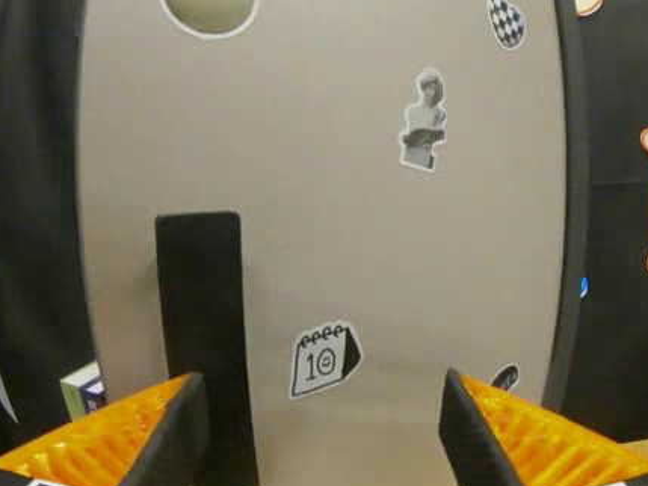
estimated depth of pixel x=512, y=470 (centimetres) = 9.8
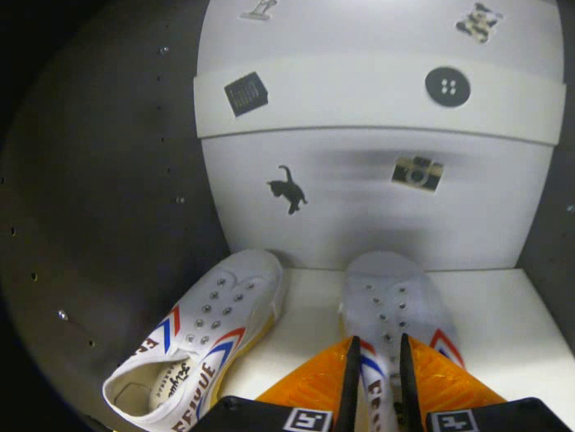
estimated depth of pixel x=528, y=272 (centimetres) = 19.0
